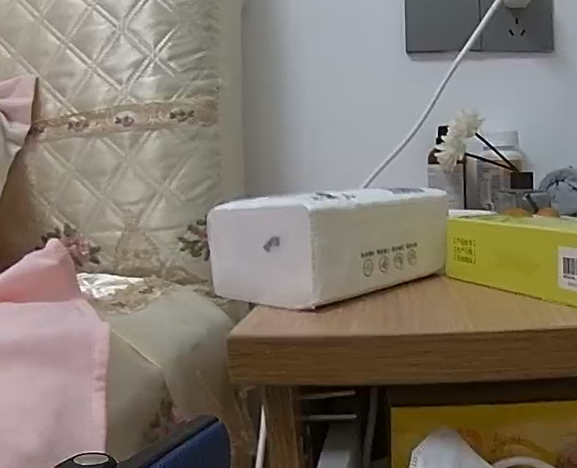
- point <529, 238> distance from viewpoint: 33.8 centimetres
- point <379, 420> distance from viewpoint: 35.5 centimetres
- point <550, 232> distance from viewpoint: 32.2 centimetres
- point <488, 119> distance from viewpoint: 70.7 centimetres
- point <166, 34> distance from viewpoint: 64.0 centimetres
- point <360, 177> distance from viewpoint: 74.4 centimetres
